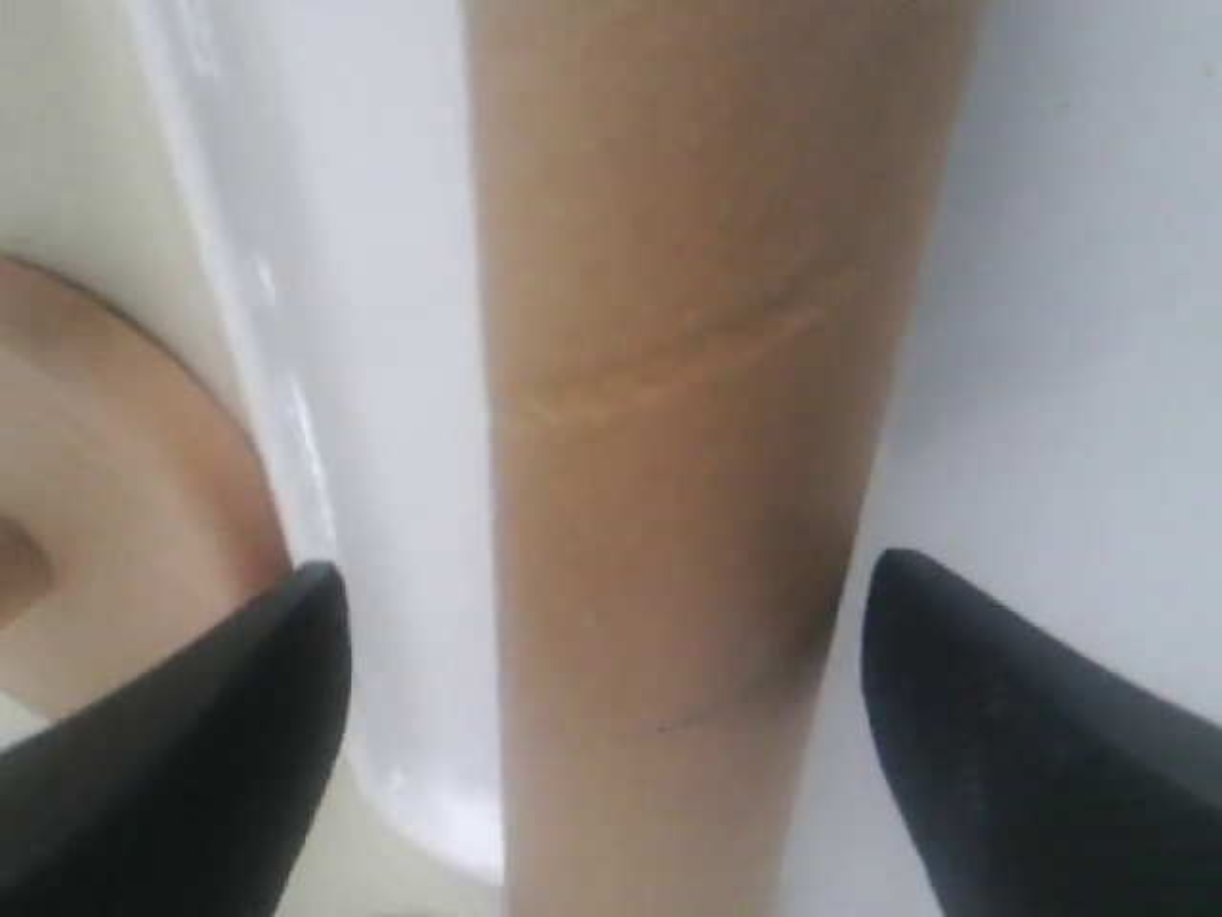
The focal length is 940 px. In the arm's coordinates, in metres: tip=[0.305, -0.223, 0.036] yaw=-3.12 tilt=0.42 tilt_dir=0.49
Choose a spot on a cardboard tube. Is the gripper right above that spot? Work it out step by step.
Cardboard tube: at (711, 170)
Where the gripper would land: (620, 666)
Error right in the image ≈ 0.007 m
Error up in the image ≈ 0.065 m
Image right, in the arm's axes = (cos(yaw), sin(yaw)) = (cos(-3.12), sin(-3.12)) = (-1.000, -0.022)
Image up, in the arm's axes = (-sin(yaw), cos(yaw)) = (0.022, -1.000)
Move = error right × image right + error up × image up = 0.007 × (-1.000, -0.022) + 0.065 × (0.022, -1.000) = (-0.006, -0.065) m
Goal = tip + move = (0.305, -0.223) + (-0.006, -0.065) = (0.299, -0.288) m
Distance to move = √((-0.006)² + (-0.065)²) = 0.065 m
Lined up (within 0.02 m)? 0.065 ≥ 0.02, so no
